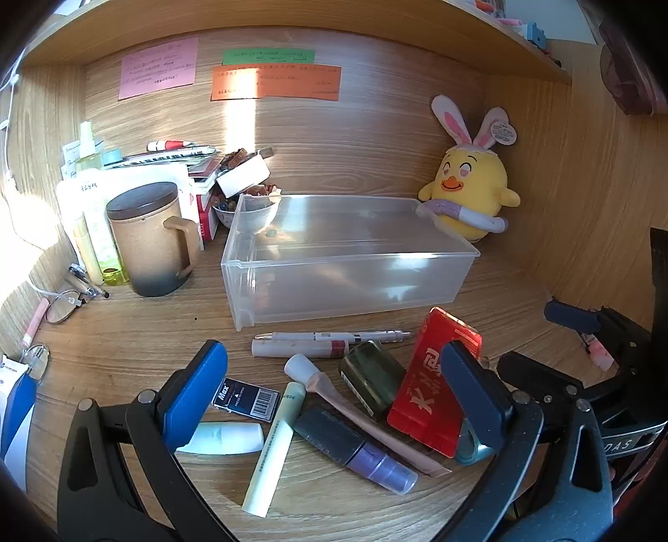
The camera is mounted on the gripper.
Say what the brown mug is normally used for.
It is normally used for holding and drinking beverages such as coffee or tea.
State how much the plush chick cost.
I can't tell its price from the photo.
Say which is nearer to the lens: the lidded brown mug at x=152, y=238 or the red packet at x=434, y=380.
The red packet.
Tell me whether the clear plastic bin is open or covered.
The clear plastic bin is open, with no lid on it.
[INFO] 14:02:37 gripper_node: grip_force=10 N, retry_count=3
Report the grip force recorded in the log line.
The recorded grip force is 10 N.
